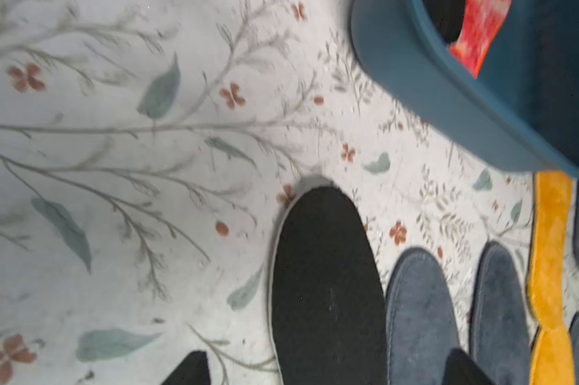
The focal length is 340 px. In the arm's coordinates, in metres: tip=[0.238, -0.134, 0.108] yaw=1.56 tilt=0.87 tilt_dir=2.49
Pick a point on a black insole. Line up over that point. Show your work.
Black insole: pixel (327, 309)
Spot straight below the gripper: (221, 314)
Offset right in the picture ≈ 0.062 m
Offset up in the picture ≈ -0.003 m
Picture right, in the arm's axes = (cos(yaw), sin(yaw)) = (cos(1.56), sin(1.56)) = (0.011, 1.000)
Picture up, in the arm's axes = (-sin(yaw), cos(yaw)) = (-1.000, 0.011)
Move = offset right × picture right + offset up × picture up = 0.062 × (0.011, 1.000) + (-0.003) × (-1.000, 0.011) = (0.004, 0.062) m
New position = tip + move = (0.238, -0.134) + (0.004, 0.062) = (0.242, -0.072) m
Distance to move = √(0.004² + 0.062²) = 0.062 m
Lined up before moving (within 0.02 m)? 0.062 ≥ 0.02, so no
